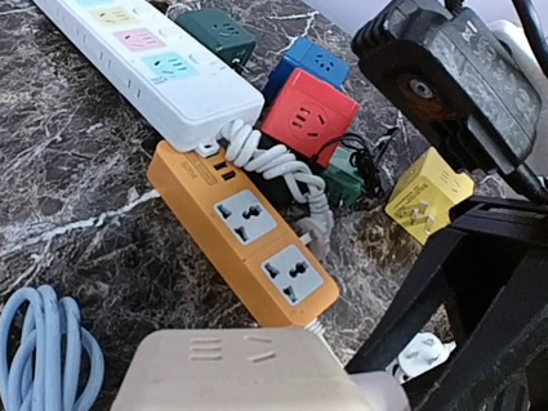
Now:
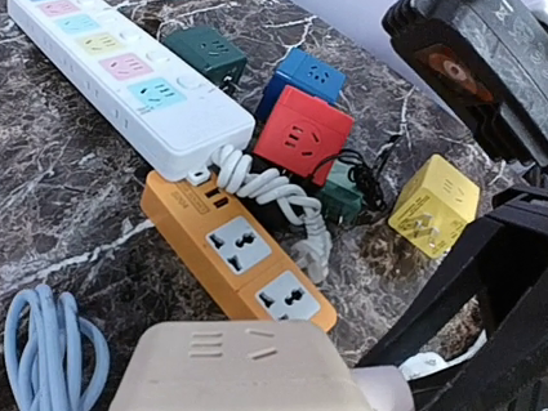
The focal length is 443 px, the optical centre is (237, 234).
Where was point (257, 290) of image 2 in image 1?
[262, 261]
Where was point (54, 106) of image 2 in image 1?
[63, 75]
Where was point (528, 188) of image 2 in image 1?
moved
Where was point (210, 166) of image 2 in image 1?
[220, 140]
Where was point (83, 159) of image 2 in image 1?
[91, 127]
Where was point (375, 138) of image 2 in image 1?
[373, 130]
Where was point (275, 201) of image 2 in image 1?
[281, 177]
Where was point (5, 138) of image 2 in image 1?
[13, 103]
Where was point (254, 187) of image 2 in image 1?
[262, 162]
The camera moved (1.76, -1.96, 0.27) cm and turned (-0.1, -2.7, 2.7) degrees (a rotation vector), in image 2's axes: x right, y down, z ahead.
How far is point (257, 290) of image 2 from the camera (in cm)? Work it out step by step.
Match in image 1: (262, 261)
Lens distortion: small
Without the rotation = (262, 261) rotated by (0.1, 2.7, -2.7) degrees = (284, 259)
Shift in y = 259 - 290 = -31 px
Pixels from centre = 259 - 234 = 25 px
Depth = (focal length × move down - pixels from centre × move ahead) / shift = (443 × (-1.96) - 25 × 0.27) / (-31) = (-868.28 - 6.75) / (-31) = -875.03 / (-31) = 28.2 cm
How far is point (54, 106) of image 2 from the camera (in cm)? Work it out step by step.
Match in image 1: (63, 75)
Lens distortion: too large to triangulate
Depth ≈ 34.3 cm
